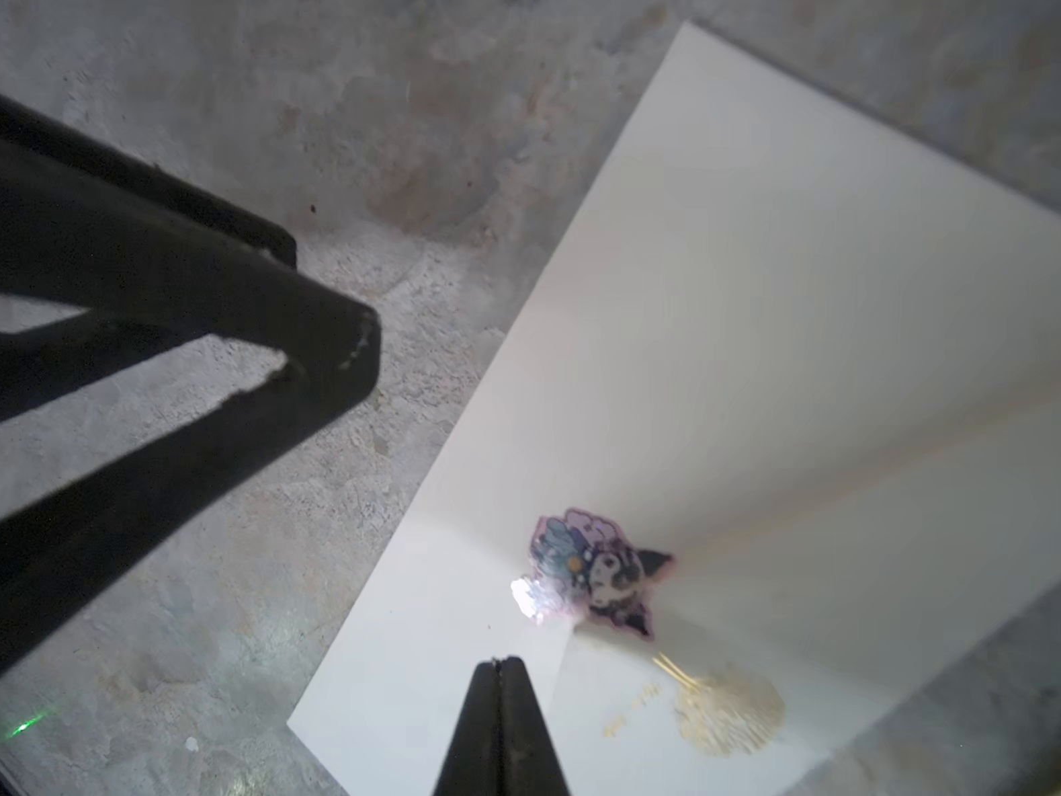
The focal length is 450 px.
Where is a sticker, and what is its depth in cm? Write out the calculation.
Position in the image: (596, 575)
Endpoints: (529, 557), (649, 591)
Span in pixels = √((649 - 529)² + (591 - 557)²) = 125 px
Actual span ≈ 3.0 cm
Depth = focal length × actual span / span in pixels = 450 × 3.0 / 125 = 10.8 cm
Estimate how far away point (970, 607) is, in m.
0.087
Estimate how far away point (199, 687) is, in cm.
18.8
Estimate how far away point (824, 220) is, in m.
0.087
